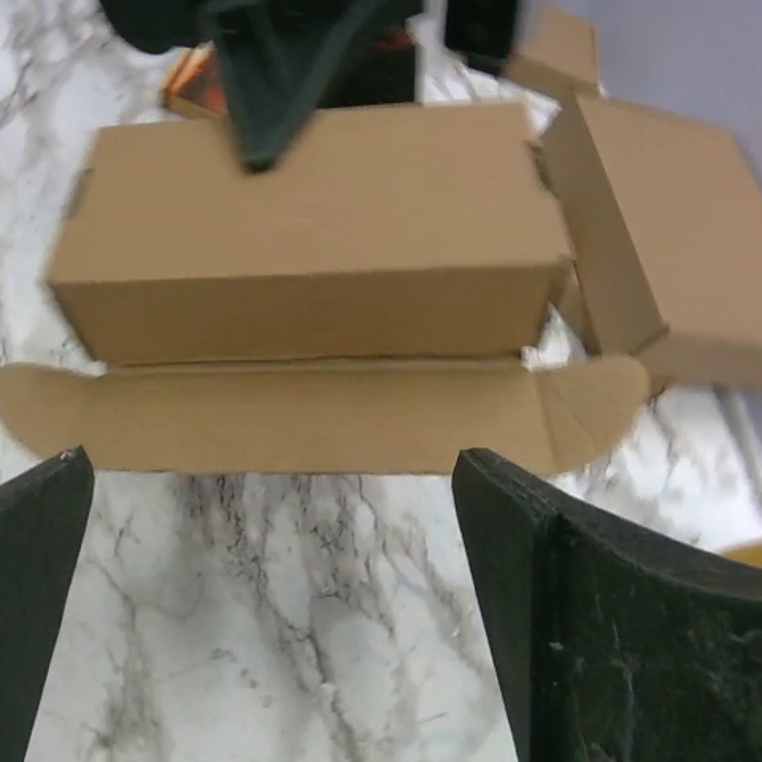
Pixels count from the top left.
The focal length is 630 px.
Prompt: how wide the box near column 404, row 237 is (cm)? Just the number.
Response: 9.0

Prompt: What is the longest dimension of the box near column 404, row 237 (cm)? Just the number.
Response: 17.5

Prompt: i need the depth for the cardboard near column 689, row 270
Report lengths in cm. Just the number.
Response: 48.6

